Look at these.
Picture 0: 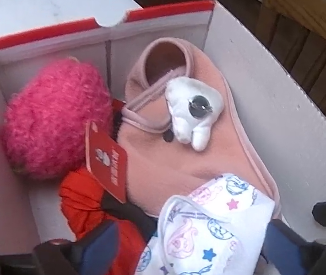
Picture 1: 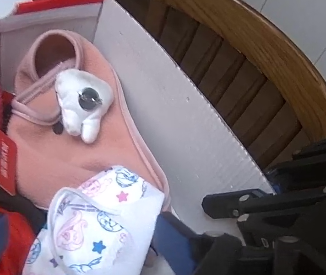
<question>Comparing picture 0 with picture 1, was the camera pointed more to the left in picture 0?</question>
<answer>yes</answer>
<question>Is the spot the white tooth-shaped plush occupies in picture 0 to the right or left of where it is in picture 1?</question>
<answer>right</answer>
